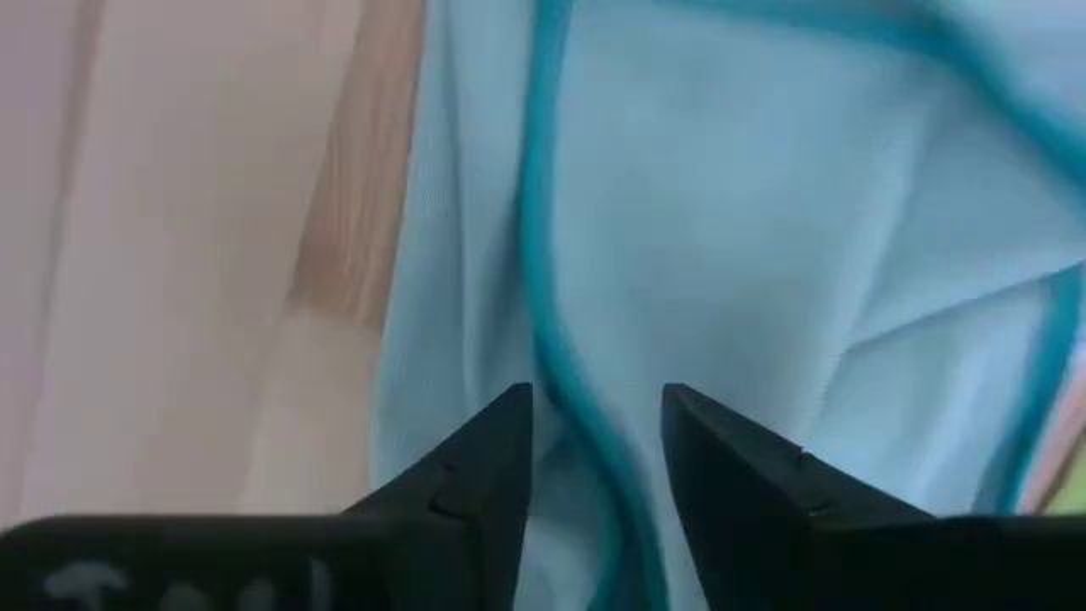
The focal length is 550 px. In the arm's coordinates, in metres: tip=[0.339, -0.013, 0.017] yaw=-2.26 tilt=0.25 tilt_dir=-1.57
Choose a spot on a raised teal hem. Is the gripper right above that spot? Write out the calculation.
Raised teal hem: at (569, 382)
Where the gripper would land: (579, 381)
Error right in the picture ≈ -0.003 m
Error up in the picture ≈ 0.000 m
Picture right, in the arm's axes = (cos(yaw), sin(yaw)) = (cos(-2.26), sin(-2.26)) = (-0.636, -0.772)
Picture up, in the arm's axes = (-sin(yaw), cos(yaw)) = (0.772, -0.636)
Move = error right · picture right + error up · picture up = -0.003 · (-0.636, -0.772) + 0.000 · (0.772, -0.636) = (0.002, 0.002) m
New position = tip + move = (0.339, -0.013) + (0.002, 0.002) = (0.341, -0.011) m
Length of the move = √(0.002² + 0.002²) = 0.003 m
Lined up (within 0.02 m)? 0.003 < 0.02, so yes
